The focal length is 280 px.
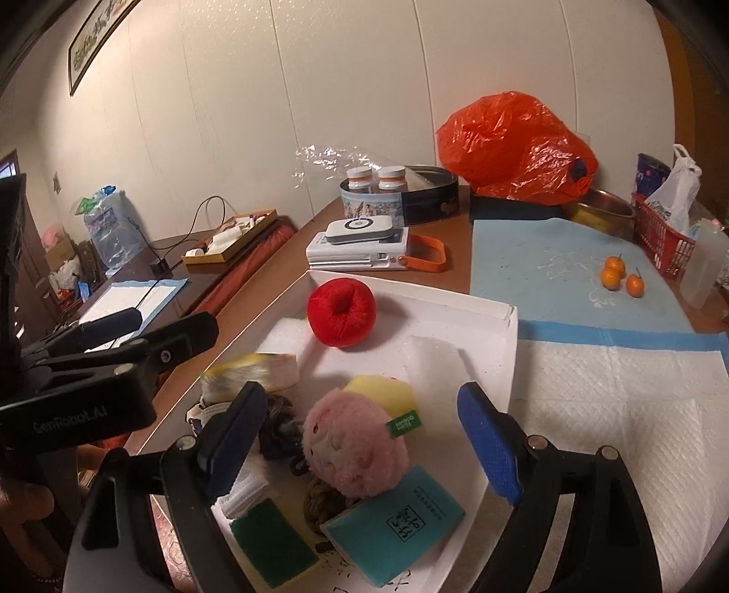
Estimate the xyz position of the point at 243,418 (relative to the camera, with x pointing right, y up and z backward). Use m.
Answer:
(-0.044, -0.040, -0.091)

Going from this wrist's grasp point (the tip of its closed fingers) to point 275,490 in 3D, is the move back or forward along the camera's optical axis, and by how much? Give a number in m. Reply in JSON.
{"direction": "forward", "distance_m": 0.038}

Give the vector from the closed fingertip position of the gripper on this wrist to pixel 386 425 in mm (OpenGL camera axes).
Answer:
(12, -28, -15)

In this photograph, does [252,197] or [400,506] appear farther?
[252,197]

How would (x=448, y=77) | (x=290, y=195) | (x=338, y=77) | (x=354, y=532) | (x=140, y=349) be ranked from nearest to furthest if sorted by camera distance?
(x=140, y=349)
(x=354, y=532)
(x=448, y=77)
(x=338, y=77)
(x=290, y=195)

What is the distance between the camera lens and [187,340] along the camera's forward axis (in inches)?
4.13

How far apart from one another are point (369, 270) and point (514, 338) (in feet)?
0.764

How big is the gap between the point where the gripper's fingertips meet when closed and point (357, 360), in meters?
0.147

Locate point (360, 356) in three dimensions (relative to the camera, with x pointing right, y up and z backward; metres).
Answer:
(-0.002, -0.049, -0.278)

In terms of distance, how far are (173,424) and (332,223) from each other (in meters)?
0.343

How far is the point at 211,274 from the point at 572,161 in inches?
32.66

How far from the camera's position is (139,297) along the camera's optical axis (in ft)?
2.098

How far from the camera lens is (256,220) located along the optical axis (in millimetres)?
830

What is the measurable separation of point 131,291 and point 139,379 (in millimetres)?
916

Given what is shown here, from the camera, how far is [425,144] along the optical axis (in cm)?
62.2

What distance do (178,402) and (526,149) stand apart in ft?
2.020

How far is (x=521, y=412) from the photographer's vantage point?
20.0cm

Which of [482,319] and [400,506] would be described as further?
[482,319]

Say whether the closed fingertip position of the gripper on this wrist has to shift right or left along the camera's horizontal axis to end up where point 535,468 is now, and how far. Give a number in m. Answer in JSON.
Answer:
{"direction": "right", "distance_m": 0.048}

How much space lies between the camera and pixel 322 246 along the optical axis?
15.67 inches

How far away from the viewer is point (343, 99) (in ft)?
1.942

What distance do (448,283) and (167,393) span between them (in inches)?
14.96

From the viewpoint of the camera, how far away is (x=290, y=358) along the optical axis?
22.3 centimetres

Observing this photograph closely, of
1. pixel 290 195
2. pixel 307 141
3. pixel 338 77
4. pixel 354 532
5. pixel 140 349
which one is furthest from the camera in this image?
pixel 290 195

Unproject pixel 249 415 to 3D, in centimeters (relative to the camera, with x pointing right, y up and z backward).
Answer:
(-4.4, -4.2, -9.7)

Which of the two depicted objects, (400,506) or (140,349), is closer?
(140,349)

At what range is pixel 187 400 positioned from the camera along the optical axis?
0.217 meters
